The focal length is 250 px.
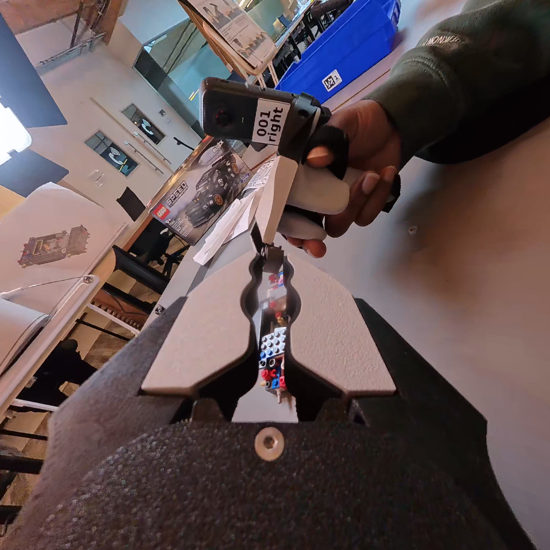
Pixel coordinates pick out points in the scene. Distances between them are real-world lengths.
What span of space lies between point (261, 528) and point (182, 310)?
0.063 meters

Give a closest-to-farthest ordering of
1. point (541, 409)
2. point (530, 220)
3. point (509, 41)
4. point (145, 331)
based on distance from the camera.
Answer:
point (145, 331) → point (541, 409) → point (530, 220) → point (509, 41)

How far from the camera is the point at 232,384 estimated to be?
6.9 centimetres

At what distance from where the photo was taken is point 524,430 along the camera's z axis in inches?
4.72

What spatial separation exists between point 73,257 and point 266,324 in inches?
12.72

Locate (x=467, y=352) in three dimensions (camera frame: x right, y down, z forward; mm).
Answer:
(118, 48, 152)

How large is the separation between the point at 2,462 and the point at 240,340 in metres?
2.119

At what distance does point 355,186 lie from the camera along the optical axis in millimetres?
197

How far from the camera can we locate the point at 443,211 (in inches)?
8.68

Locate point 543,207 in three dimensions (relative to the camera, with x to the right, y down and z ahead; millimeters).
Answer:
(185, -47, 170)

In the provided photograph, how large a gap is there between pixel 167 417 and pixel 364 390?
4.8cm

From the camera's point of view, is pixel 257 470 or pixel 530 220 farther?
pixel 530 220

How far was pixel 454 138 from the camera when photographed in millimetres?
252

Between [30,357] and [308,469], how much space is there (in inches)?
16.22

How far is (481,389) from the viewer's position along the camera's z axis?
138 millimetres

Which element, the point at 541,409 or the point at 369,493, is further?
the point at 541,409

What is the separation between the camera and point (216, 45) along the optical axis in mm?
4347

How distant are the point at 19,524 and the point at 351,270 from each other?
248mm

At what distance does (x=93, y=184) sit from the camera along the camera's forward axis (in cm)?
426.7

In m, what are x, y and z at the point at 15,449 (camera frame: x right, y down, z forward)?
(-1.773, 1.190, 1.678)

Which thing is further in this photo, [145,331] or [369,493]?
[145,331]

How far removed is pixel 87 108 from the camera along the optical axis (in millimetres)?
4371

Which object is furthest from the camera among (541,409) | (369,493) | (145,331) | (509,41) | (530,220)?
(509,41)
